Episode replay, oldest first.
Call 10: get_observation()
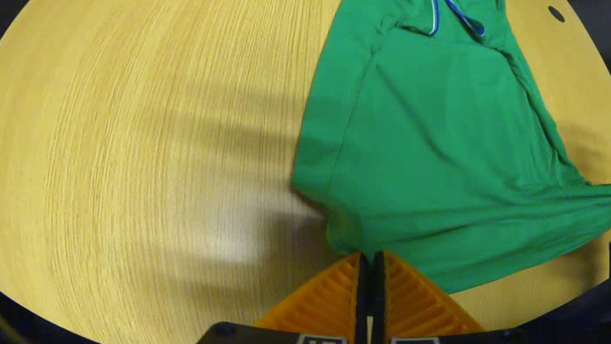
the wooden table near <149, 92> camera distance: 22.2 cm.
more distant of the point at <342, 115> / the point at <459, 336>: The point at <342, 115>.
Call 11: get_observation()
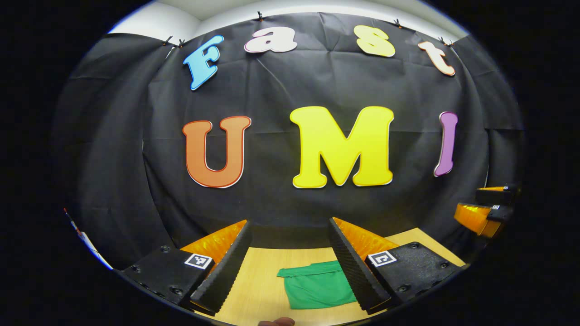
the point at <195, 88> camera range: 32.3 cm.
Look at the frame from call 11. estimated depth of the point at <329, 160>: 34.7 cm.
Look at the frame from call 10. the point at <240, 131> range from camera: 22.3 cm.
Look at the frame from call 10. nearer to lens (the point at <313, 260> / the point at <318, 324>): The point at <318, 324>.
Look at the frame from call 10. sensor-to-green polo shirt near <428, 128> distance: 21.5 cm.
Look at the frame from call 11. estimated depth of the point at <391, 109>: 32.1 cm.
